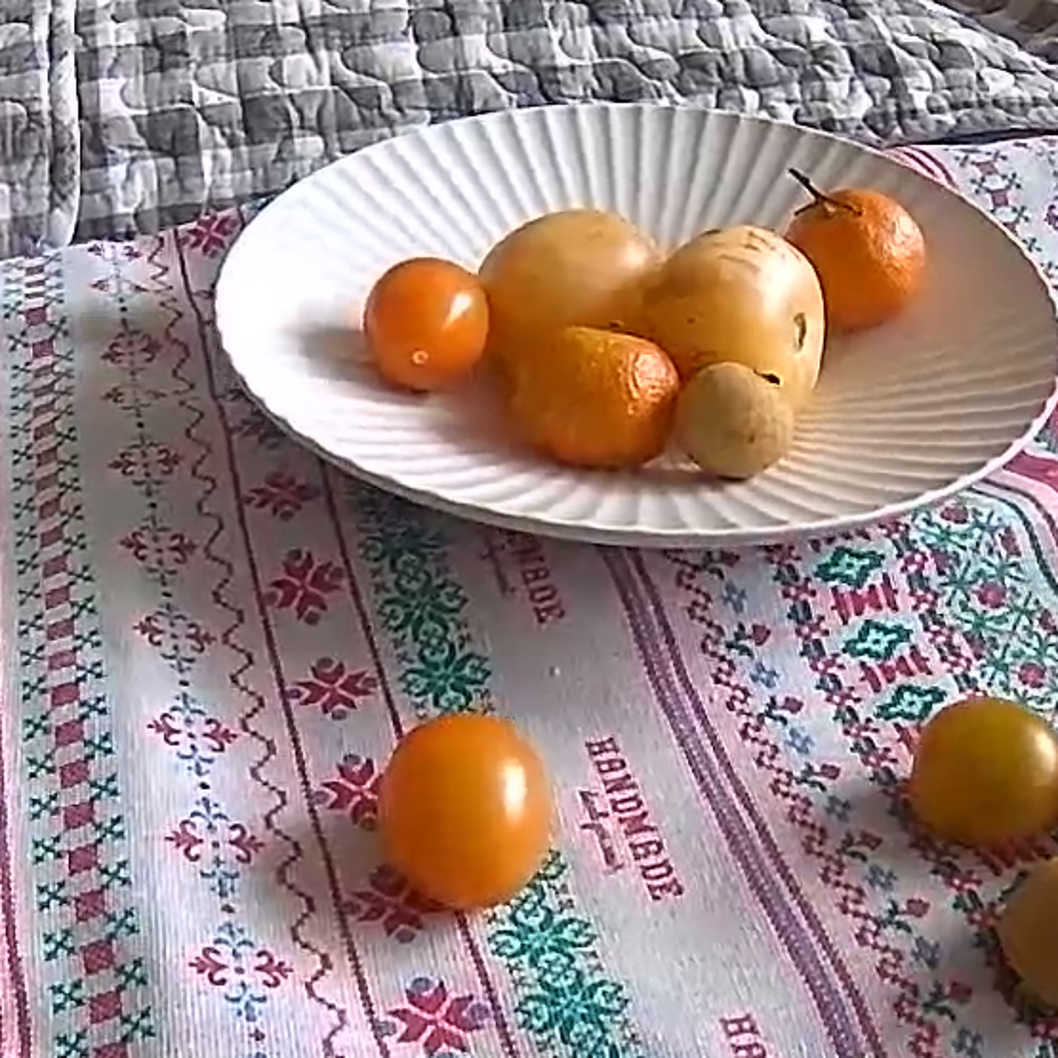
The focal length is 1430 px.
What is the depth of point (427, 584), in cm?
31.4
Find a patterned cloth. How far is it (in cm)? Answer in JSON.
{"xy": [12, 773], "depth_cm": 28.8}
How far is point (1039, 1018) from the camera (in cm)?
23.2
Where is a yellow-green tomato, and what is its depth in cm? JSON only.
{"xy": [988, 767], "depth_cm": 24.9}
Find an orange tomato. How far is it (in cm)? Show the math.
Pixel: (464, 811)
Edge pixels: (466, 713), (466, 914)
Apparent span = 914 - 713 = 201 px
Real span ≈ 3.6 cm
Depth = focal length × real span / apparent span = 1430 × 3.6 / 201 = 25.6 cm
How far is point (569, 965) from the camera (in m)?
0.252
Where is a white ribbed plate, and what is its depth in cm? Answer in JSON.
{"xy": [965, 239], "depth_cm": 34.8}
